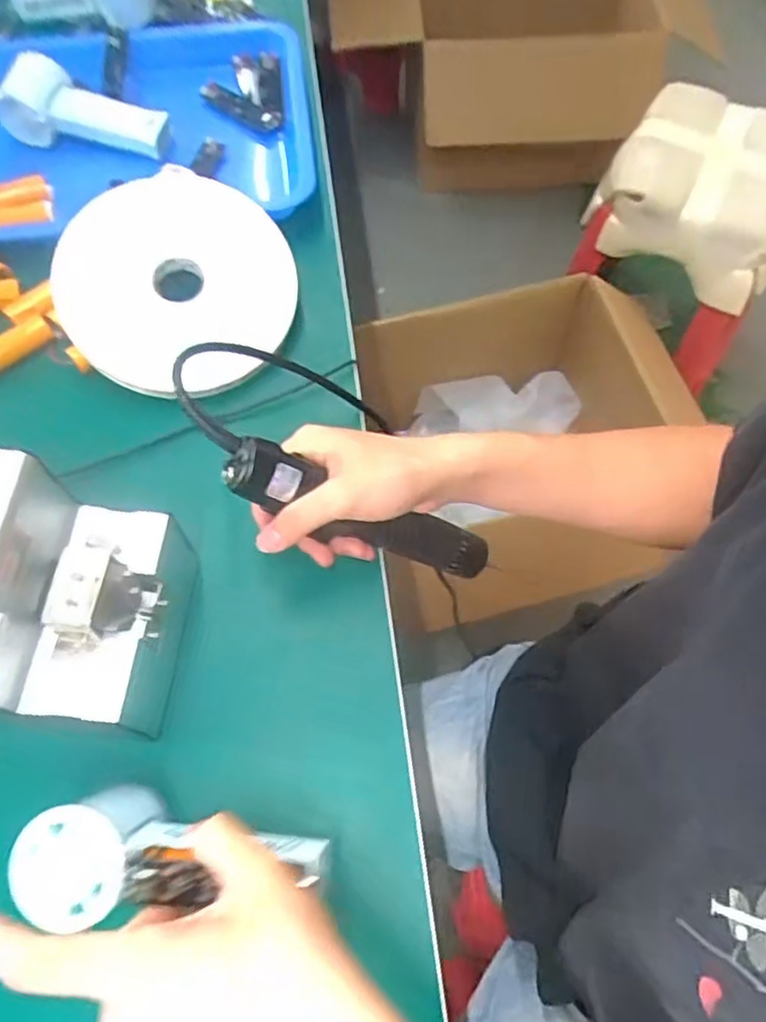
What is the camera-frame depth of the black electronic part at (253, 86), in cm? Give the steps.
Edge pixels: (200, 93), (283, 93)
Physical size across the view ≈ 7.9 cm
Size in pixels = 283 - 200 = 83 px
Focal length ≈ 680 px
Distance = focal length · physical size / size in pixels = 680 · 7.9 / 83 = 64.7 cm
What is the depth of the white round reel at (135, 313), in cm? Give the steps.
Edge pixels: (49, 281), (298, 281)
Physical size across the view ≈ 19.6 cm
Size in pixels = 298 - 49 = 249 px
Distance = focal length · physical size / size in pixels = 680 · 19.6 / 249 = 53.5 cm
